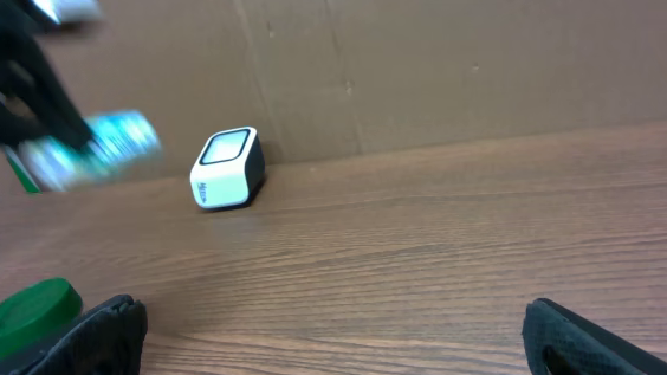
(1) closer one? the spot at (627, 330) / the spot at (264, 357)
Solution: Should be the spot at (627, 330).
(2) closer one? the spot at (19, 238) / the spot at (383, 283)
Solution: Should be the spot at (383, 283).
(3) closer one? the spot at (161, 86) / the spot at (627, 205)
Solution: Should be the spot at (627, 205).
